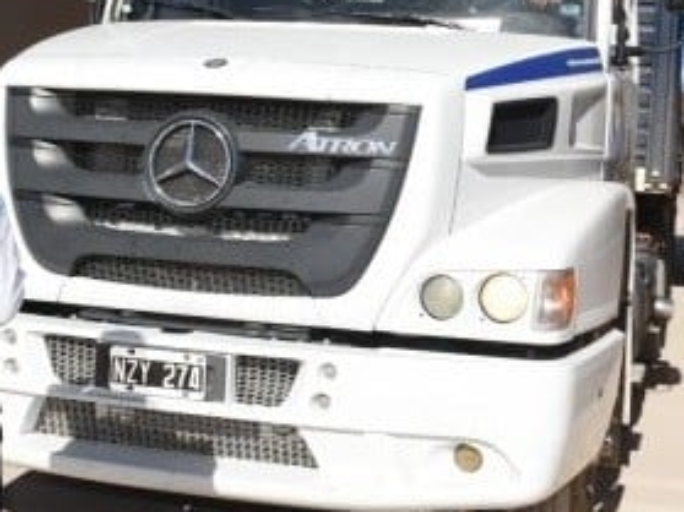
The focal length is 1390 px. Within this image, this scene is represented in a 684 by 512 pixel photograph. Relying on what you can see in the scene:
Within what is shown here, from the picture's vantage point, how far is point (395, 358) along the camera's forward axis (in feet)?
14.5

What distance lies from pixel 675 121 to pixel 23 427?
6.92 metres

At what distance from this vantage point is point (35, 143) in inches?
193

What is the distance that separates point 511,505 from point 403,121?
1281 millimetres

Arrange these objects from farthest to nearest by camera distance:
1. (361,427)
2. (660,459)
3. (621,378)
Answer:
(660,459)
(621,378)
(361,427)

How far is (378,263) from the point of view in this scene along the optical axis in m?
4.46

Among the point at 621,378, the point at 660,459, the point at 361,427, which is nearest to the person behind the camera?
the point at 361,427

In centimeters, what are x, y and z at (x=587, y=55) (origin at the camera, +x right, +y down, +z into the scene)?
(96, -79, 537)

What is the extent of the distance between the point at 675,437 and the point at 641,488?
132 centimetres

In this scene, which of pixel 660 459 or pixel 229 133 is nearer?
pixel 229 133

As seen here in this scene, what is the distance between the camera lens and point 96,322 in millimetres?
4778

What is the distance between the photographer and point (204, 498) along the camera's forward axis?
185 inches

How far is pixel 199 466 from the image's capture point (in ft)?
15.1

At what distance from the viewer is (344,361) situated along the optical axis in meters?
4.43

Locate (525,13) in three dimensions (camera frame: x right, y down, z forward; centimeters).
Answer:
(74, -98, 555)

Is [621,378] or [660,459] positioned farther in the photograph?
[660,459]

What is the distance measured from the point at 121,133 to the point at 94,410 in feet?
3.06

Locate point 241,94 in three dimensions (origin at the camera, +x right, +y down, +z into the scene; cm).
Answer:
(-33, -53, 455)

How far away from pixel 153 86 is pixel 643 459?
12.4 ft

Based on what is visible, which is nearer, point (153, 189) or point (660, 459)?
point (153, 189)

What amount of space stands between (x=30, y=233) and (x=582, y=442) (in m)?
2.02

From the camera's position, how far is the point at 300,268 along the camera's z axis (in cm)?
452

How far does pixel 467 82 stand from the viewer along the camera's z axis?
15.2ft
